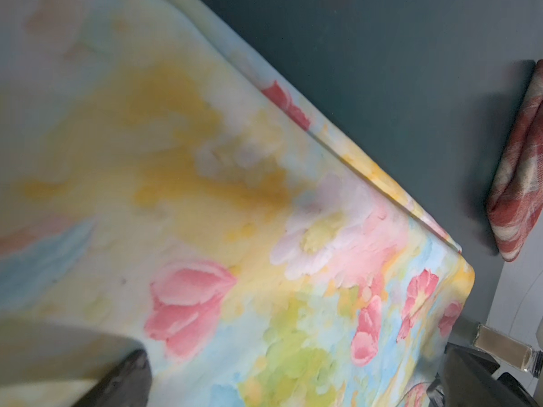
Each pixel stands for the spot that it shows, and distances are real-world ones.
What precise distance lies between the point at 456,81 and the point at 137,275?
24.3 cm

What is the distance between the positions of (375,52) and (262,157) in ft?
0.292

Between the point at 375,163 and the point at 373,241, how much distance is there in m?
0.041

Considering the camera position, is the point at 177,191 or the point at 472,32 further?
the point at 472,32

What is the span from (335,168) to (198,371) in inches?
3.44

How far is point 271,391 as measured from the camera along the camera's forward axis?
0.133 m

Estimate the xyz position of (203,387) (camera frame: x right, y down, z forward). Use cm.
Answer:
(-2.4, 6.2, 11.3)

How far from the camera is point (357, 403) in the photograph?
183mm

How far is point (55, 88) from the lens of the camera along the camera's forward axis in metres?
0.070

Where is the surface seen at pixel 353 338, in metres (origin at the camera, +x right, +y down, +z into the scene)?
(0.046, 0.070, 0.167)

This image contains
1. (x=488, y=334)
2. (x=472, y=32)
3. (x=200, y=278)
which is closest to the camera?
(x=200, y=278)

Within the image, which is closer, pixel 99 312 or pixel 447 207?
pixel 99 312

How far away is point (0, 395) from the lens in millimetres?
73

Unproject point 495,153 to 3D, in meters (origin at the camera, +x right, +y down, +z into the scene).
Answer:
(0.266, -0.056, 0.338)

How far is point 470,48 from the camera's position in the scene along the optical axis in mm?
223

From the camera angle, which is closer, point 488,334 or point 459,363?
point 459,363

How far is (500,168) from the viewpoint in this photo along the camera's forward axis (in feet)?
1.178

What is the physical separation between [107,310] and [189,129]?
0.166 ft

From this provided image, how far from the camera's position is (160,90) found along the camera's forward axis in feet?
0.270

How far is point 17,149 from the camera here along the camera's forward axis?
0.225ft

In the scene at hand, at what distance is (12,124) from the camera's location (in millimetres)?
67

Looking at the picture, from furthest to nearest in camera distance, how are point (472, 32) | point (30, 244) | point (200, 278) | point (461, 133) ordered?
point (461, 133) > point (472, 32) > point (200, 278) > point (30, 244)
